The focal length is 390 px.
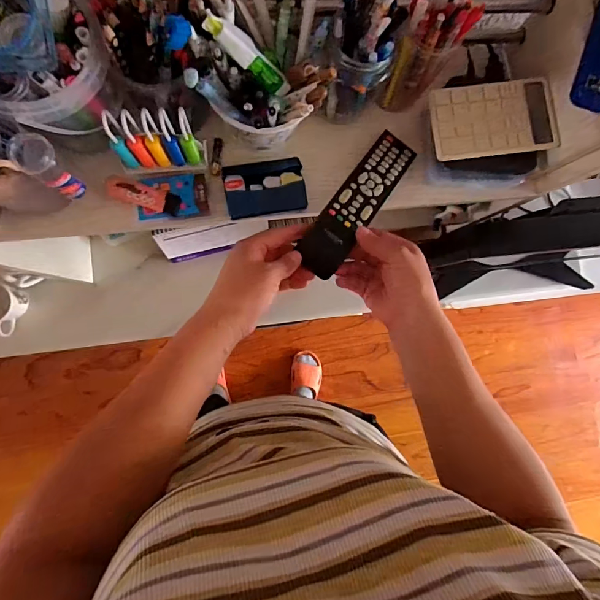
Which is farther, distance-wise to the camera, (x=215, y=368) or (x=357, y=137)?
(x=357, y=137)

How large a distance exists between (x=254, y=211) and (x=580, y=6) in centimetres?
39.5

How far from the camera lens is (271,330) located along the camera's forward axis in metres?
1.41

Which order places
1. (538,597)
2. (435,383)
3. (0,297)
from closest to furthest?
(538,597) < (435,383) < (0,297)

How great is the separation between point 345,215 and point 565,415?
1611mm

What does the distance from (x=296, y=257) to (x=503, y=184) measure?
0.29 m

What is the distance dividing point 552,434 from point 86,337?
164.9 centimetres

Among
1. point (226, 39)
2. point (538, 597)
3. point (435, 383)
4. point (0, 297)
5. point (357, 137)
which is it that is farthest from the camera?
point (0, 297)

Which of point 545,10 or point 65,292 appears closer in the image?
point 545,10

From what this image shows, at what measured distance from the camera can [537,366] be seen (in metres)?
1.53

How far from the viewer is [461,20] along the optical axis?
1.095ft

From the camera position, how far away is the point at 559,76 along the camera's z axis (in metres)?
0.41

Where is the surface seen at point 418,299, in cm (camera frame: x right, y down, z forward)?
(11.5, -0.1, 37.6)

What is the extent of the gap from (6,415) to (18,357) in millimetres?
199

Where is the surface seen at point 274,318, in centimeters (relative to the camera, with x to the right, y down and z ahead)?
(-8.2, 5.7, 126.6)

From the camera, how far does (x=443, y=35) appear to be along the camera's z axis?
35.0 cm

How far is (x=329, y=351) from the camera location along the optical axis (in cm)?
145.7

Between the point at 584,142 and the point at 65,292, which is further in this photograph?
the point at 65,292

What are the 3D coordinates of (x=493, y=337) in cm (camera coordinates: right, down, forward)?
(74.4, 14.1, 150.2)

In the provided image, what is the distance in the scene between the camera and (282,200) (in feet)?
1.45

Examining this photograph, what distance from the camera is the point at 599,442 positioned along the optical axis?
156.0cm

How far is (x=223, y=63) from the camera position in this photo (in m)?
0.33

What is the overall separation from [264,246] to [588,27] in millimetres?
392
